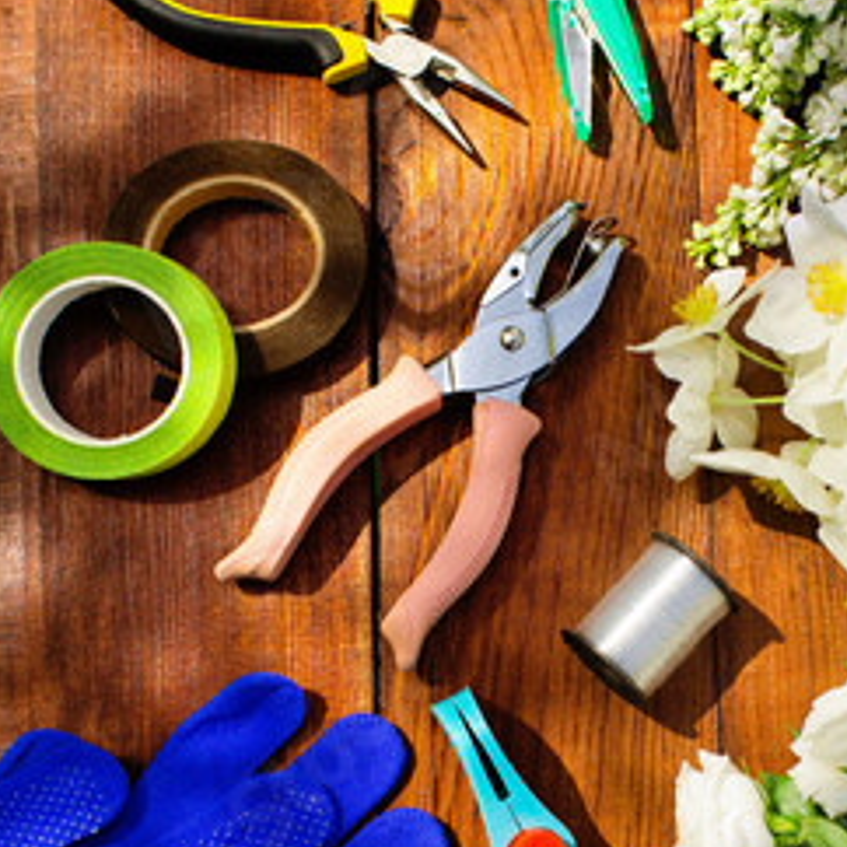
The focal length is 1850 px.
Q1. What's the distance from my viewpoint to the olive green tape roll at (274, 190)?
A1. About 59.7 cm.

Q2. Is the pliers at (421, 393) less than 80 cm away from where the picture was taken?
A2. Yes.

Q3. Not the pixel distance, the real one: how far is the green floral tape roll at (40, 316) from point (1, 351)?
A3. About 1.6 cm.

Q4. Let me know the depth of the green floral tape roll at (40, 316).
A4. About 58.6 cm.

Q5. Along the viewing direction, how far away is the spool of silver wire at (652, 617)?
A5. About 58.1 cm.

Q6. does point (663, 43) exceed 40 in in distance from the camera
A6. No.

